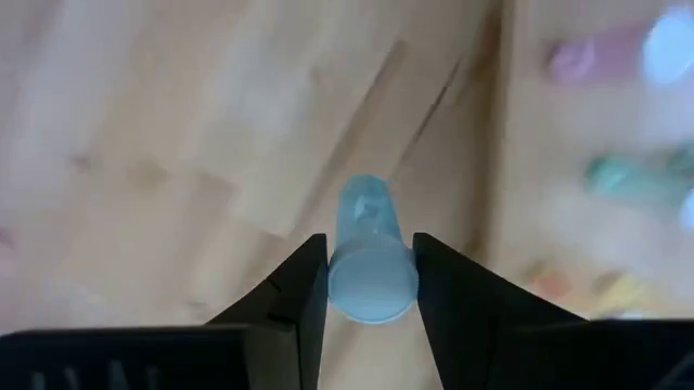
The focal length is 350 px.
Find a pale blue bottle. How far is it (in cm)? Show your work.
Pixel: (369, 255)
Opposite edges: (334, 249), (411, 249)
Size in pixels = 411 - 334 = 77 px
True size ≈ 2.1 cm
Depth = focal length · true size / size in pixels = 350 · 2.1 / 77 = 9.5 cm
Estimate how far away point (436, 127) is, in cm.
24.2
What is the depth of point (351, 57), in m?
0.223
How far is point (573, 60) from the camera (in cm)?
18.1
